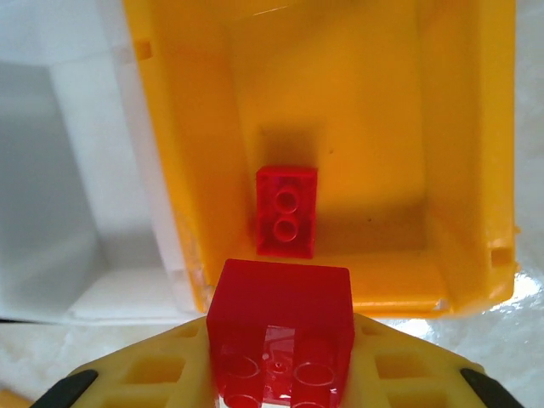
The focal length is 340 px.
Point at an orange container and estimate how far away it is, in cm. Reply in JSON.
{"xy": [463, 127], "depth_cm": 12.2}
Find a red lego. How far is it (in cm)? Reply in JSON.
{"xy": [280, 310], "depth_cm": 7.1}
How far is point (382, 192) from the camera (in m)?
0.190
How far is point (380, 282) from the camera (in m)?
0.175
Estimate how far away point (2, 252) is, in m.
0.167
